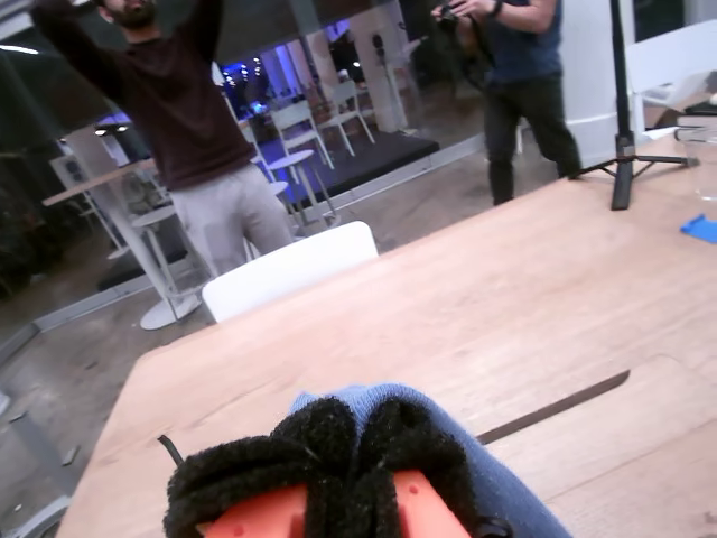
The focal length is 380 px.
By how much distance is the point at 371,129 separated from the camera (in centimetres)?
338.2

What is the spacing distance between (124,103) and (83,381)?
179.9 centimetres

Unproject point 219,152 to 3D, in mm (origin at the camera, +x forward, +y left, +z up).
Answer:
(1301, 368, 392)

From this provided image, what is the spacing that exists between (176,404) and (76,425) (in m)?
1.575

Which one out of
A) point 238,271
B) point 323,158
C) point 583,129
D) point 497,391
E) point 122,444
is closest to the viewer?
point 497,391

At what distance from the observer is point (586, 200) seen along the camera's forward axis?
0.846 metres

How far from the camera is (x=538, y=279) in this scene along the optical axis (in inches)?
25.72

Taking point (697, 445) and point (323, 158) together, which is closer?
point (697, 445)

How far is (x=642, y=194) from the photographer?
2.541 feet

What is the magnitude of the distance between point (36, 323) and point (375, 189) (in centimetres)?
315.1

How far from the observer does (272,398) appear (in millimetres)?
634

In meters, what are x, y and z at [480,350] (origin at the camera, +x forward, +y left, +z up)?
(0.557, -0.224, -0.120)

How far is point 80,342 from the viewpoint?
288.1 cm

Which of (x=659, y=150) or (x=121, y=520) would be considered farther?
(x=659, y=150)

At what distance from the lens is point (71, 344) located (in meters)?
2.933

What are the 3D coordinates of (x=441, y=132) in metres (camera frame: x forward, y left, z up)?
(3.482, -1.051, 1.233)

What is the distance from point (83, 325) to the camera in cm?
321.7

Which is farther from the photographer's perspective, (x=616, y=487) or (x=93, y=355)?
(x=93, y=355)

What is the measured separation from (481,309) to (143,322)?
2676 mm

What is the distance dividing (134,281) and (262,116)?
5.934ft

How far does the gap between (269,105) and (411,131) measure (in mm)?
1281

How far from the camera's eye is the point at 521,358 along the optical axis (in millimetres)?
514

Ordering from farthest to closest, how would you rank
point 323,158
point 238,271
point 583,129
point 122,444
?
1. point 323,158
2. point 583,129
3. point 238,271
4. point 122,444
